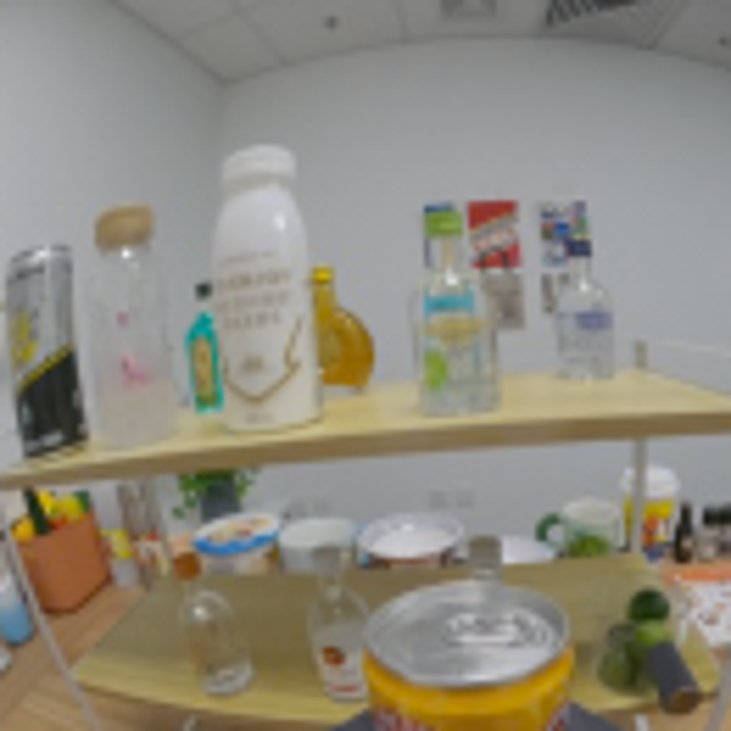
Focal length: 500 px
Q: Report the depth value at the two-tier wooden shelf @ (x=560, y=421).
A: About 19.1 cm
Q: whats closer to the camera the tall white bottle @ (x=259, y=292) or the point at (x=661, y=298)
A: The tall white bottle @ (x=259, y=292)
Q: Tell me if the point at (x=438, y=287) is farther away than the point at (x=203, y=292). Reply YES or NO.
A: NO
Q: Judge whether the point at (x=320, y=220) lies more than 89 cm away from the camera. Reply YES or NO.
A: YES
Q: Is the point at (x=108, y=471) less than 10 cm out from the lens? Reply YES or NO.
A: NO
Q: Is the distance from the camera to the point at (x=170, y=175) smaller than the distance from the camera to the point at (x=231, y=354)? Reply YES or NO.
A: NO
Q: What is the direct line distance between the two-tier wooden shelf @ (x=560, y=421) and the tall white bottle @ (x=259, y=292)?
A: About 14.8 cm
